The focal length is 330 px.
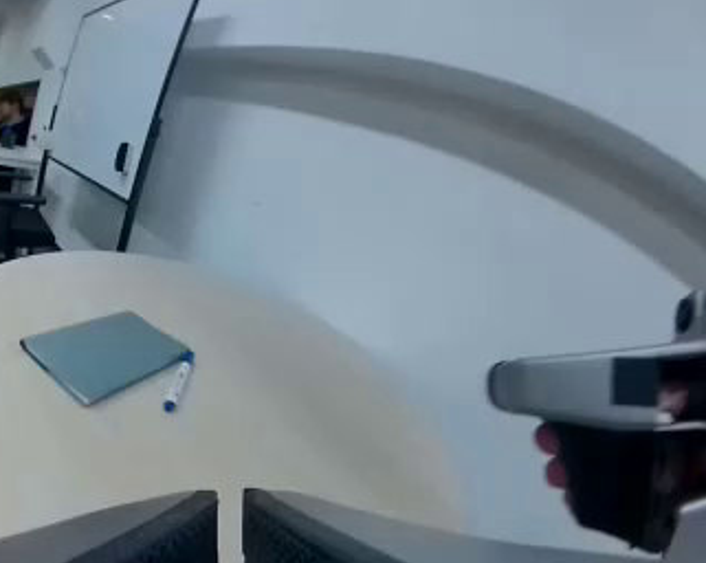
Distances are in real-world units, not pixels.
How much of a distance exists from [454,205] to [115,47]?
5.244ft

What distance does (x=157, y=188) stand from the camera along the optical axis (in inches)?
55.60

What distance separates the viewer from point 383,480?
0.477 meters

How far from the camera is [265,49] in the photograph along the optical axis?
3.285 feet

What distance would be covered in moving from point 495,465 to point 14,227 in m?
2.028

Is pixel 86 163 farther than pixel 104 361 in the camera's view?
Yes

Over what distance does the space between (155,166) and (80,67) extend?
860mm

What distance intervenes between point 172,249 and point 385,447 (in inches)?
49.19

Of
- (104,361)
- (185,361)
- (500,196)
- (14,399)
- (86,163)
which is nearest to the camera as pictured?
(14,399)

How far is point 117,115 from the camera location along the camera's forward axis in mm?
1078

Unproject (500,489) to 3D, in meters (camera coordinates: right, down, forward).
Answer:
(0.410, 0.502, 0.782)

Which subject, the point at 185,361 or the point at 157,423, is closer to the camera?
the point at 157,423

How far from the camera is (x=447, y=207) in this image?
2.953 feet

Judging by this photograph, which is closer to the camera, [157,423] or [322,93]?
[157,423]

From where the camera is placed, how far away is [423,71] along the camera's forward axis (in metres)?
0.833

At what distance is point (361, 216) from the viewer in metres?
0.998

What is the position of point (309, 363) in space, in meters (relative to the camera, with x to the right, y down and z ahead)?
(-0.089, 0.178, 0.707)

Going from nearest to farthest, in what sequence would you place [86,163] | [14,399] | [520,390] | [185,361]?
[520,390]
[14,399]
[185,361]
[86,163]

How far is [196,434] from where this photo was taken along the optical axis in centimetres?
35.1

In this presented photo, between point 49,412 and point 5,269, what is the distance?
41.4cm

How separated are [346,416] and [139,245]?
144.9 cm

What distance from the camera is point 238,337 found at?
2.140 ft

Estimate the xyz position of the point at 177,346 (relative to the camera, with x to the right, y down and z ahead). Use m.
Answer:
(-0.287, 0.105, 0.490)
